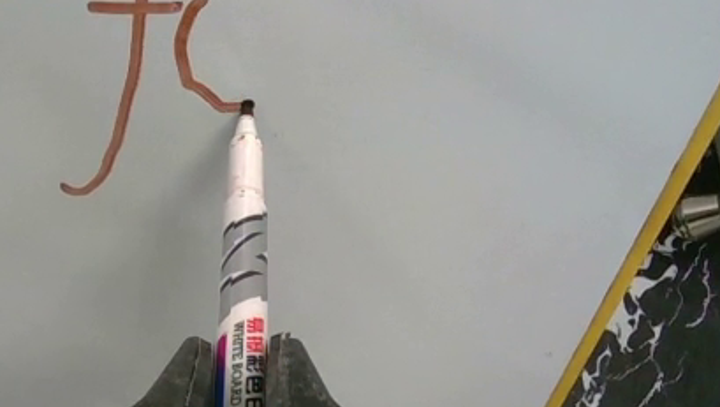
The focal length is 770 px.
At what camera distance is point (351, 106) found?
0.20 metres

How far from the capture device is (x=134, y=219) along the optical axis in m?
0.20

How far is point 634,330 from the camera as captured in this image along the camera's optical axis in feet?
1.35

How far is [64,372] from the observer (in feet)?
0.78

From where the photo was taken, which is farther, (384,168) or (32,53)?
(384,168)

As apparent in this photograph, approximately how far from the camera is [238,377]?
128 millimetres

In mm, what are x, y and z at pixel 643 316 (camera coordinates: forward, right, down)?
(417, 149, 61)

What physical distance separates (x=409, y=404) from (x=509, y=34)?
144 millimetres

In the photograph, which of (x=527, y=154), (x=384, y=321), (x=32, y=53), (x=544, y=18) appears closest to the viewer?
(x=32, y=53)

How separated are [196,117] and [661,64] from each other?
120 millimetres

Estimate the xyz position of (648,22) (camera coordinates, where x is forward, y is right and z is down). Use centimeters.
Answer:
(20.0, 7.1, -4.4)

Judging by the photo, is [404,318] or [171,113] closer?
[171,113]

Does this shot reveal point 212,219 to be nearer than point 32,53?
No

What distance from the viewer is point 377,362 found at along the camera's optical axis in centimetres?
26.0

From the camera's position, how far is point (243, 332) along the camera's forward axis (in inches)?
5.45

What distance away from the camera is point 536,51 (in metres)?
0.20

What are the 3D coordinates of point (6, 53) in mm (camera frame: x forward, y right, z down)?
(170, -81, -34)

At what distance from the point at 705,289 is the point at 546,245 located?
234 millimetres

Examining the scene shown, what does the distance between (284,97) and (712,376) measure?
33.2 cm

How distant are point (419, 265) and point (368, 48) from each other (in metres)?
0.07

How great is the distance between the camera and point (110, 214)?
202 mm

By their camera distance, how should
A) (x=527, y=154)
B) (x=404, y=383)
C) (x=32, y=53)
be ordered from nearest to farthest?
1. (x=32, y=53)
2. (x=527, y=154)
3. (x=404, y=383)

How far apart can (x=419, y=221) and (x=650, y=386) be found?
24.5 cm
